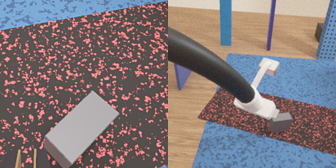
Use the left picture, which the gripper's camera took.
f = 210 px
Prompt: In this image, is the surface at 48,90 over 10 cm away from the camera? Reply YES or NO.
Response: YES

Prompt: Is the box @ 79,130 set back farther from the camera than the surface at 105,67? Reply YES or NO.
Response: NO

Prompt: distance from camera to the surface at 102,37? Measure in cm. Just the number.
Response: 30

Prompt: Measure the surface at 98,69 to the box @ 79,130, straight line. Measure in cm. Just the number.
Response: 11

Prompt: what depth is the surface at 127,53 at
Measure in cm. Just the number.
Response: 29

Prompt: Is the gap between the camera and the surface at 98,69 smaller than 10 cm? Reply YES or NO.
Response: NO

